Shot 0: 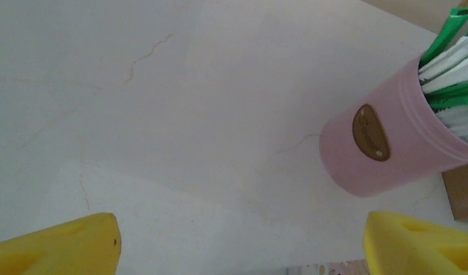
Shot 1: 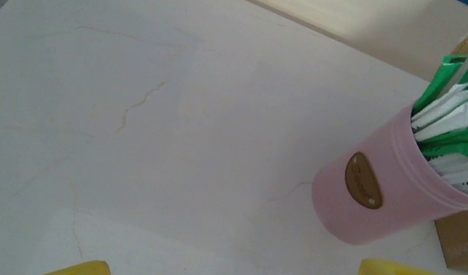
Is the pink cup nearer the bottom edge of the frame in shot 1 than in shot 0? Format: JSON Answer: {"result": "yes"}
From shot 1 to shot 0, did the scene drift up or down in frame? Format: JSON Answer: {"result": "up"}
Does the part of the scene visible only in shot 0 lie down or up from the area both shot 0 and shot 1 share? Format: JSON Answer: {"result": "down"}
